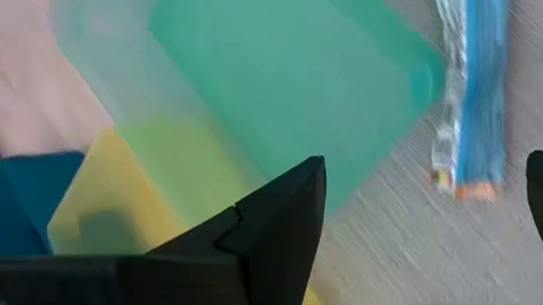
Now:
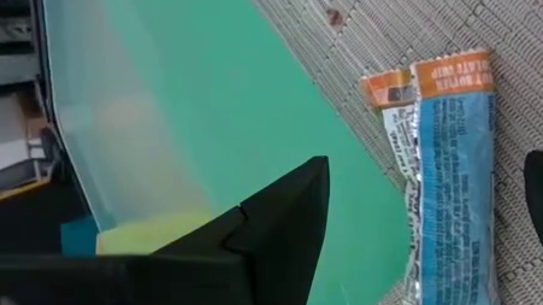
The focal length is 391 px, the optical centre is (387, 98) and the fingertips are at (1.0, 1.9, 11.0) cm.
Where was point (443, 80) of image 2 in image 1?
out of view
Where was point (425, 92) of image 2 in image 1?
out of view
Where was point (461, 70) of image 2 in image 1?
out of view
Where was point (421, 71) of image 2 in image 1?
out of view
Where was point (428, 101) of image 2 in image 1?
out of view
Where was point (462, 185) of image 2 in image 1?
[492, 15]
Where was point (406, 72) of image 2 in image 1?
out of view
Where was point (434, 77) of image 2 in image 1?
out of view
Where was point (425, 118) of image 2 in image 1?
out of view
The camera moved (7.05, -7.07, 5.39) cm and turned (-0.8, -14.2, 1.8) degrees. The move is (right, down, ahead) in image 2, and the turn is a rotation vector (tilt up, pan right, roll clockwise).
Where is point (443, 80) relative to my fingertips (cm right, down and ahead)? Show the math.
Same point in image 1: out of view, so can't triangulate
Depth ~ 11.7 cm
Right of the camera = (x - centre x) * depth / focal length = (443 - 387) * 11.7 / 391 = 1.7 cm
Down from the camera = (y - centre y) * depth / focal length = (80 - 98) * 11.7 / 391 = -0.5 cm
From the fingertips = (right, down, depth) - fingertips = (1.7, -0.5, 11.7) - (1.0, 1.9, 11.0) = (0.7, -2.4, 0.7) cm
Between the fingers? no
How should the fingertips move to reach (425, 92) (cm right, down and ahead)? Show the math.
Same point in image 1: out of view, so can't triangulate
Depth ~ 11.8 cm
Right of the camera = (x - centre x) * depth / focal length = (425 - 387) * 11.8 / 391 = 1.1 cm
Down from the camera = (y - centre y) * depth / focal length = (92 - 98) * 11.8 / 391 = -0.2 cm
From the fingertips = (right, down, depth) - fingertips = (1.1, -0.2, 11.8) - (1.0, 1.9, 11.0) = (0.1, -2.1, 0.8) cm
Between the fingers? no
